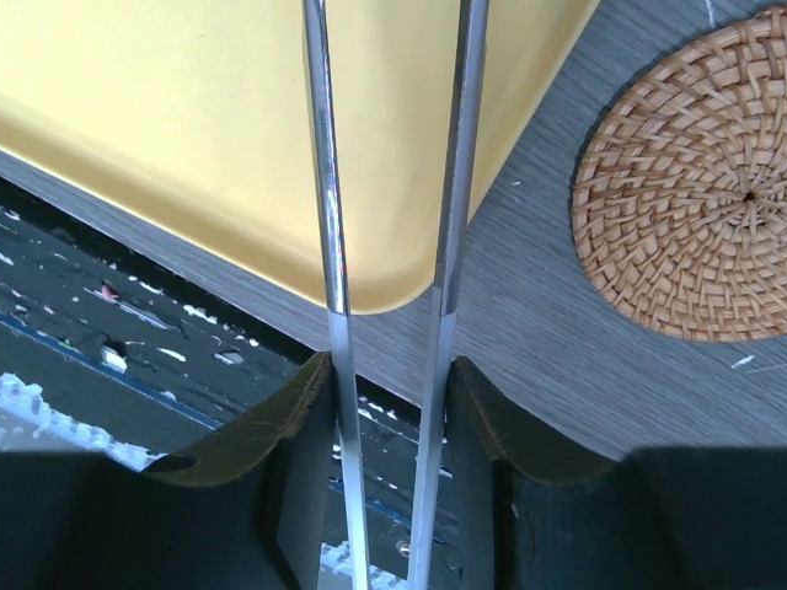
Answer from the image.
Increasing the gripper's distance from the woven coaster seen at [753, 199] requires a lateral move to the left.
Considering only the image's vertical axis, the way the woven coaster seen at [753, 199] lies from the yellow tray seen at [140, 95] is down.
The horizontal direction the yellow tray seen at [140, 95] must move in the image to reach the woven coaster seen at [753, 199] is right.
